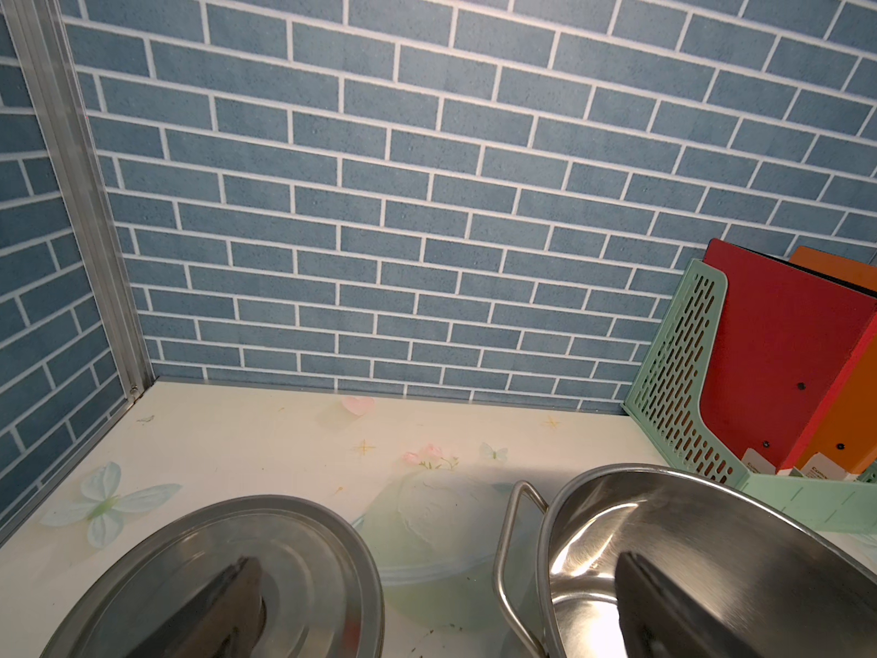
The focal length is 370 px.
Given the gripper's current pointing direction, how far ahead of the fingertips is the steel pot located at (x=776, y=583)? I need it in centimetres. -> 11.8 cm
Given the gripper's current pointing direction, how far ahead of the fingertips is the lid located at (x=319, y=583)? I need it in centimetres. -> 16.6 cm
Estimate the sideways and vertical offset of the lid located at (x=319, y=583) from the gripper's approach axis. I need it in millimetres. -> 116 mm to the left; 266 mm down
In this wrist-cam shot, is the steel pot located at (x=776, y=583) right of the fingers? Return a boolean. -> true
